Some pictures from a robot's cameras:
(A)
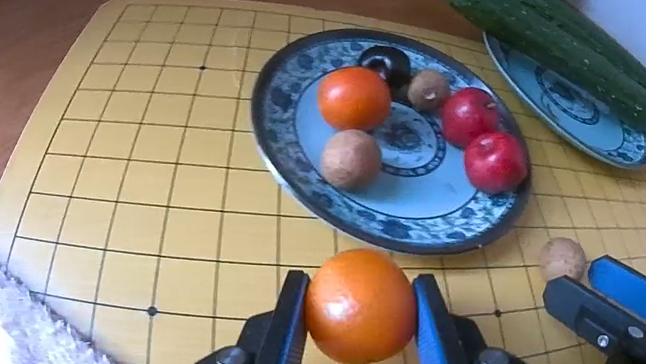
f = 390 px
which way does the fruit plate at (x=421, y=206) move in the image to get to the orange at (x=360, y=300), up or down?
Down
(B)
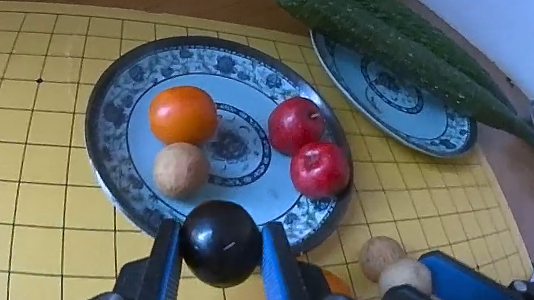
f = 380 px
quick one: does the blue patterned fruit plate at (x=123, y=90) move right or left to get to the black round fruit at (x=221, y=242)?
Right
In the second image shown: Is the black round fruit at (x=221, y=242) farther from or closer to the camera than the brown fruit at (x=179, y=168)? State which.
Closer
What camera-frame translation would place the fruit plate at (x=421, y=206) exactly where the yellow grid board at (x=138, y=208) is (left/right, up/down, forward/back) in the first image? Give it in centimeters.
Left: 12.0 centimeters, down: 0.0 centimeters, back: 3.4 centimeters
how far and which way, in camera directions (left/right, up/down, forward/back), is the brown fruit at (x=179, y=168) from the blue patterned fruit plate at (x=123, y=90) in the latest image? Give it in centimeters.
Right: 3.6 centimeters, down: 3.9 centimeters, back: 4.1 centimeters
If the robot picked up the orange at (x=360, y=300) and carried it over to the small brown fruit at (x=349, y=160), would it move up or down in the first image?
Up
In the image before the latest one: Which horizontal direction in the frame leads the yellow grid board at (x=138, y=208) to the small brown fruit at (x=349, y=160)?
Right
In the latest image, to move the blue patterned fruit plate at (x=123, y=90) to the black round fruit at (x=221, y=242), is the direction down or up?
Down
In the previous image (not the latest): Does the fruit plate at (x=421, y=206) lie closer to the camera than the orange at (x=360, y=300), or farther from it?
Farther
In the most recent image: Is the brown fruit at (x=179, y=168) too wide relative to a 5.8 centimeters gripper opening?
Nope
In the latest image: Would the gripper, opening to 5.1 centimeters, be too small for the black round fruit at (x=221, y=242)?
Nope
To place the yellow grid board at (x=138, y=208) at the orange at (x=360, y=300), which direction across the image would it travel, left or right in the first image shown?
Right
